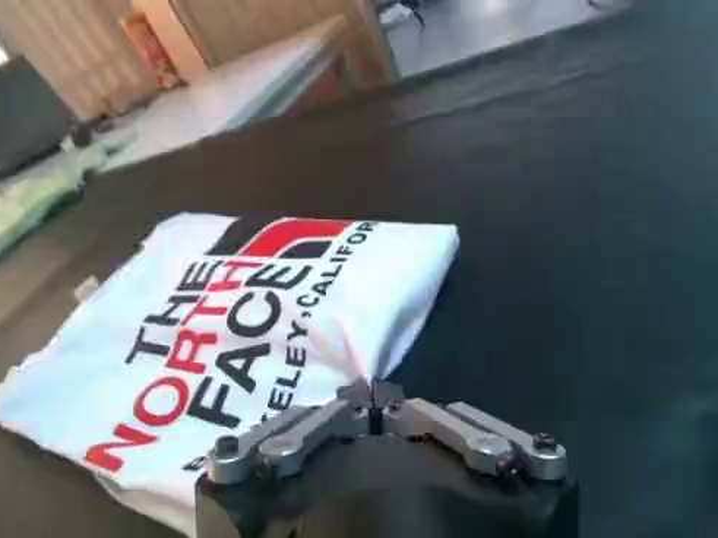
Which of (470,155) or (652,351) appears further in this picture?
(470,155)

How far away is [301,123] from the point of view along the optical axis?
0.592m

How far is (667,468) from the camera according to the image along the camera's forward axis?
0.496 ft

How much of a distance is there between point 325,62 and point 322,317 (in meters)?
0.948

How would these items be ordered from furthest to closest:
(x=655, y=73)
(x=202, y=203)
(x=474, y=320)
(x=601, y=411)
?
1. (x=202, y=203)
2. (x=655, y=73)
3. (x=474, y=320)
4. (x=601, y=411)

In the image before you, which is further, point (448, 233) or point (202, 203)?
point (202, 203)

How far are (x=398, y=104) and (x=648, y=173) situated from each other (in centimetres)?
28.6

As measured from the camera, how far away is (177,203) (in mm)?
567

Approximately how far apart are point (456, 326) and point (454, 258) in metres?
0.054

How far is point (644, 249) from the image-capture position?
0.222m

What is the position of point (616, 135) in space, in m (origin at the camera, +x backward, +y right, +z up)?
(-0.298, 0.159, 0.083)

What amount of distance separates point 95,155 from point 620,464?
1092mm

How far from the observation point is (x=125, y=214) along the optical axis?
63.5cm

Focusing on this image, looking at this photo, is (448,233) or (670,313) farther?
(448,233)

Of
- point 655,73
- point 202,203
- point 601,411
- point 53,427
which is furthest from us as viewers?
point 202,203

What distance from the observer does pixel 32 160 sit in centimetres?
139.8

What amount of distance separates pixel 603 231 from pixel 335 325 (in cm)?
14.3

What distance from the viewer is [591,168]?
0.283 m

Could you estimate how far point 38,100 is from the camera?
1.354 m

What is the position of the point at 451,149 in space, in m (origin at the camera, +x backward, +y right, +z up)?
(-0.373, 0.071, 0.092)

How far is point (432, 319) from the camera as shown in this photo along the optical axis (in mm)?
246

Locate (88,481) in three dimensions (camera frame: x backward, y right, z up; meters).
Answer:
(-0.261, -0.153, -0.120)

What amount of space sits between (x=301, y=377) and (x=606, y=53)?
350mm
